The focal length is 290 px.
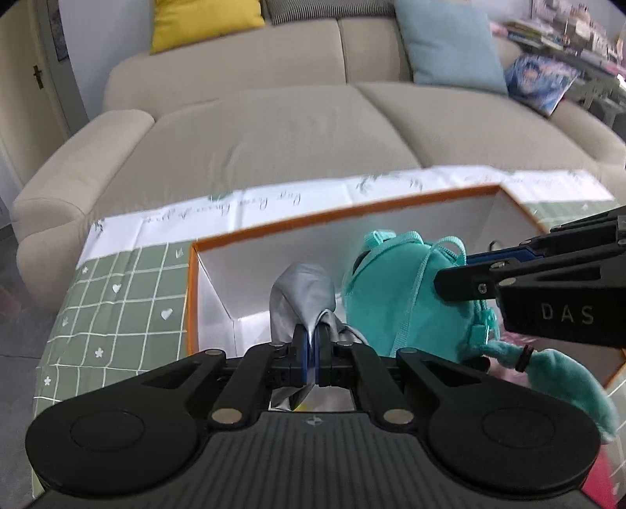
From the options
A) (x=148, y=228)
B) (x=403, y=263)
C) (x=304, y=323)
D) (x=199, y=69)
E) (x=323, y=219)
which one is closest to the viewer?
(x=304, y=323)

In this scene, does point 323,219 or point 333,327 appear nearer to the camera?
point 333,327

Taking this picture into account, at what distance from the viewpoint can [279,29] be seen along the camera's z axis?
783mm

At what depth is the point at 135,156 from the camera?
2.051 ft

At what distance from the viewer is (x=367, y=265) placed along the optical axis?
18.2 cm

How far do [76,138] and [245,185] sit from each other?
2.326ft

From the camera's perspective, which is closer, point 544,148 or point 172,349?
point 172,349

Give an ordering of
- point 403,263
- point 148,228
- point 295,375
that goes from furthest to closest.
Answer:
point 148,228 > point 403,263 > point 295,375

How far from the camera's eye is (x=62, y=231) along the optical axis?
47.9 cm

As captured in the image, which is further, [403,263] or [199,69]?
[199,69]

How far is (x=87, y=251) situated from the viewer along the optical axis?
15.68 inches

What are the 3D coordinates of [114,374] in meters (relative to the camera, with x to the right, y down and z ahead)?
(-0.217, 0.124, 0.248)

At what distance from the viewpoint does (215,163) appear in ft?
1.734

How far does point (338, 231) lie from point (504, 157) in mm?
510

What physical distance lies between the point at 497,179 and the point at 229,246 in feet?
1.576

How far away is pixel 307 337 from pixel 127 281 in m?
0.331

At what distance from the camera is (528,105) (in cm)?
77.0

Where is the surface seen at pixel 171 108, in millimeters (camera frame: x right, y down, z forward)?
(-513, -553, 866)

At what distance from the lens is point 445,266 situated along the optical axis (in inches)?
6.45

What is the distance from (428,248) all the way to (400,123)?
55.8 cm

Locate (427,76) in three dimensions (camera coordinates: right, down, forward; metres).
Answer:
(0.381, -0.613, 0.782)

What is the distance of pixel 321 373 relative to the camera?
0.096 meters

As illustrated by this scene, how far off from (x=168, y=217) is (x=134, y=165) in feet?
1.020
